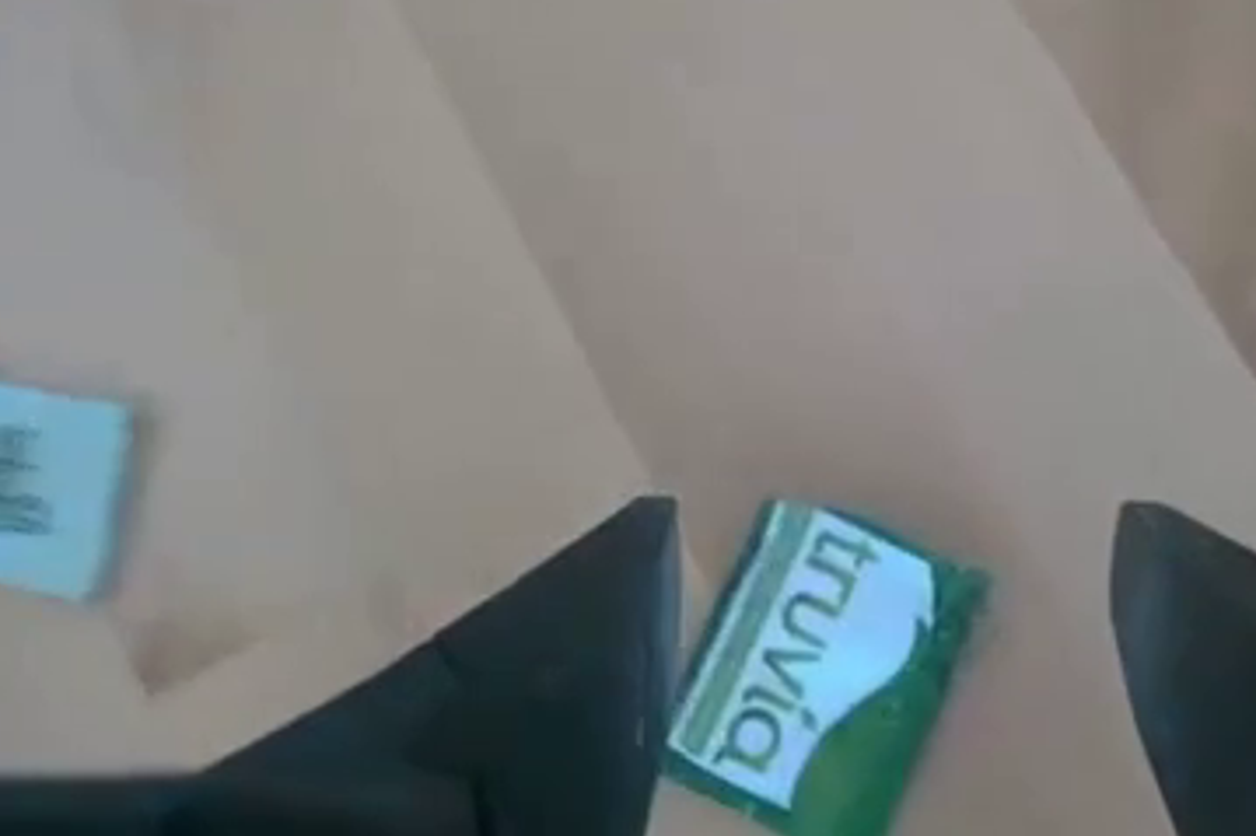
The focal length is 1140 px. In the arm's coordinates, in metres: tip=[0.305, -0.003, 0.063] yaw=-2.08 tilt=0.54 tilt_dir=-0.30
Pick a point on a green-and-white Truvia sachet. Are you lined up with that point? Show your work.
Green-and-white Truvia sachet: at (823, 662)
Going straight down, the gripper lands at: (921, 571)
Gap right in the picture ≈ -0.015 m
Gap up in the picture ≈ -0.014 m
Picture right, in the arm's axes = (cos(yaw), sin(yaw)) = (cos(-2.08), sin(-2.08)) = (-0.487, -0.873)
Picture up, in the arm's axes = (-sin(yaw), cos(yaw)) = (0.873, -0.487)
Move = gap right * picture right + gap up * picture up = -0.015 * (-0.487, -0.873) + (-0.014) * (0.873, -0.487) = (-0.005, 0.020) m
Goal = tip + move = (0.305, -0.003) + (-0.005, 0.020) = (0.300, 0.017) m
Length of the move = sqrt((-0.005)^2 + 0.020^2) = 0.021 m
Lined up (within 0.02 m)? 0.021 >= 0.02, so no
